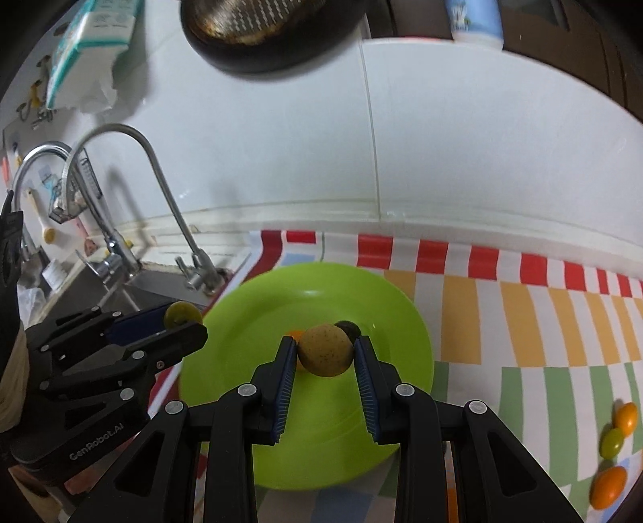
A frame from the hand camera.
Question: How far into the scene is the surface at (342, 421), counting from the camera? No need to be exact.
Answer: About 16 cm

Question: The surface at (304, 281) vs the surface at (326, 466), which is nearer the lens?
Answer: The surface at (326, 466)

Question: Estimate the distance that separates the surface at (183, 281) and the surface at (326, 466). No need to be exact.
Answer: About 35 cm

